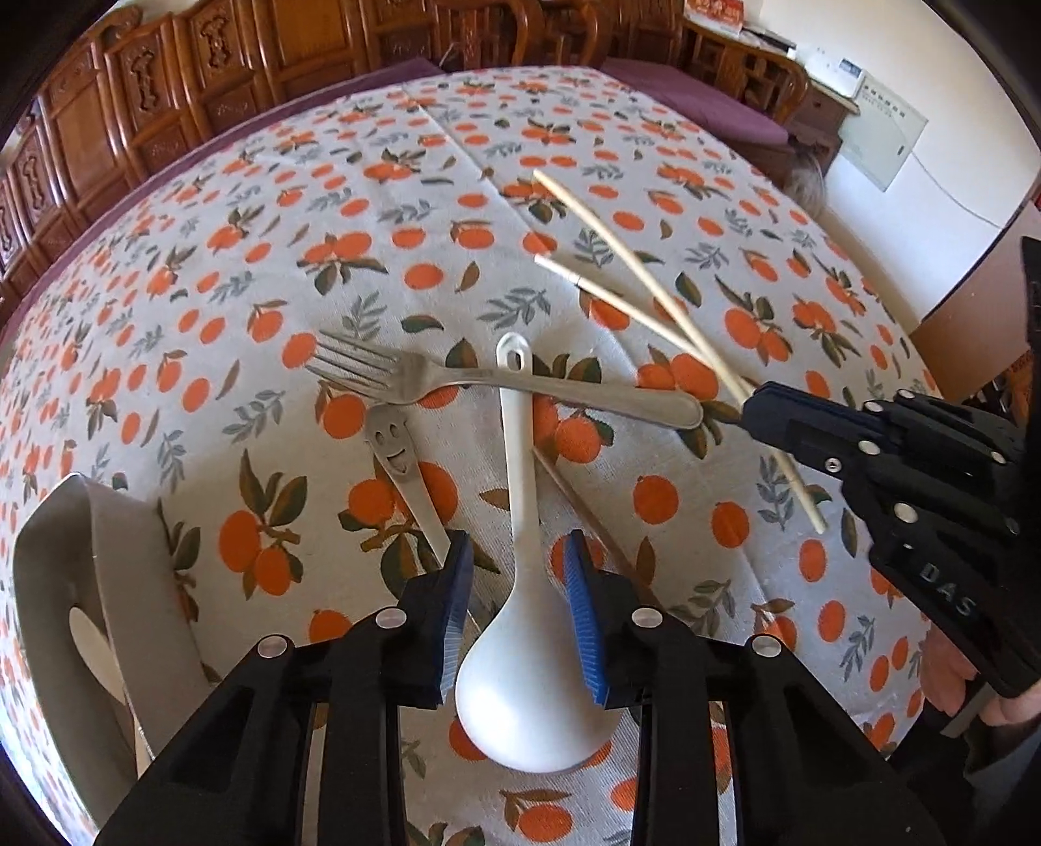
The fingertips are 1.9 centimeters off the table.
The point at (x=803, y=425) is 5.8 centimeters above the table.
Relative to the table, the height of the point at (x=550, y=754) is 3.3 centimeters.
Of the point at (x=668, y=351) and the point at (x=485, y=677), the point at (x=485, y=677) is higher.
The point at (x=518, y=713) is 3.7 centimeters above the table.
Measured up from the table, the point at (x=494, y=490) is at 0.0 centimeters.
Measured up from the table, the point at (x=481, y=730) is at 3.0 centimeters.
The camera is 15.3 centimeters above the table.
